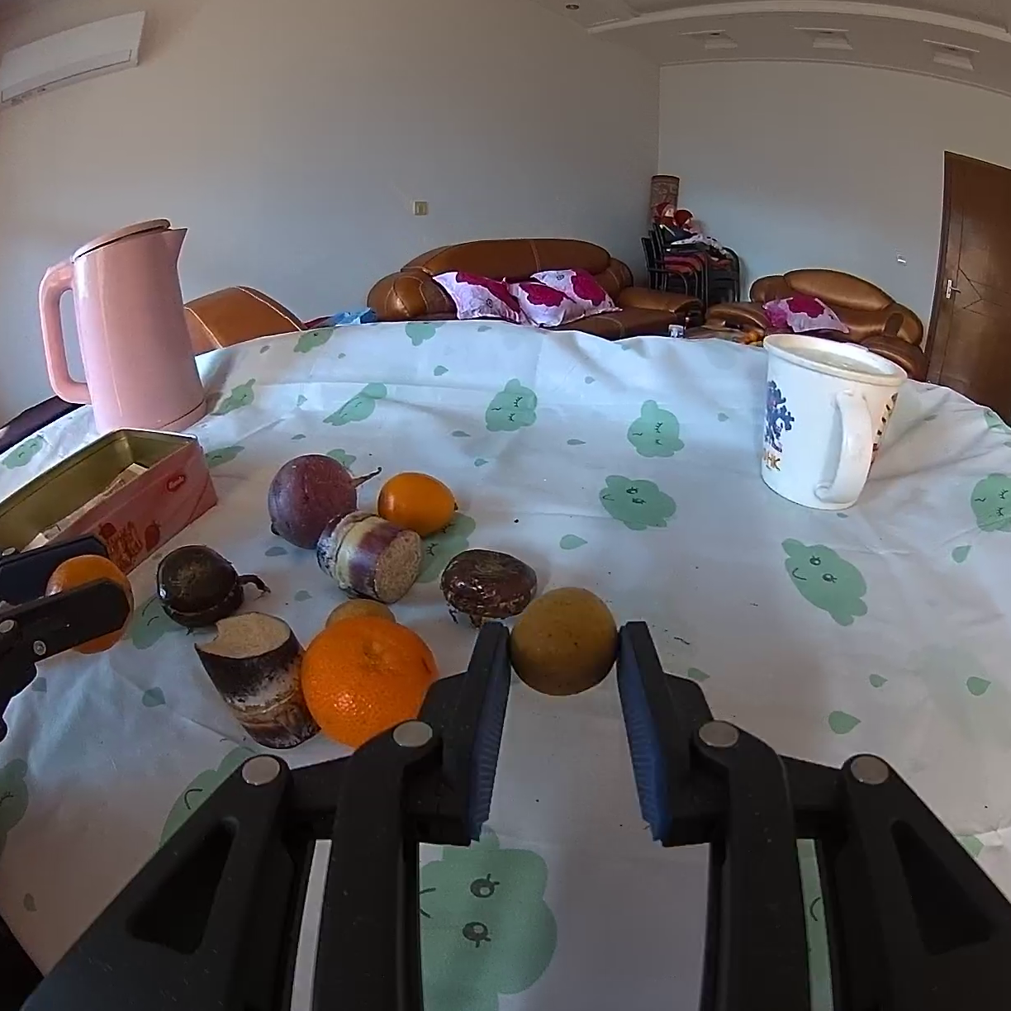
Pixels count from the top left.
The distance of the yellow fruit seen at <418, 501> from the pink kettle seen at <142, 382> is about 0.386 m.
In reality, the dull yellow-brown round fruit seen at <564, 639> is 0.024 m wide.
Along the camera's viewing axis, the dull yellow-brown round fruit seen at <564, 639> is 0.110 m out.
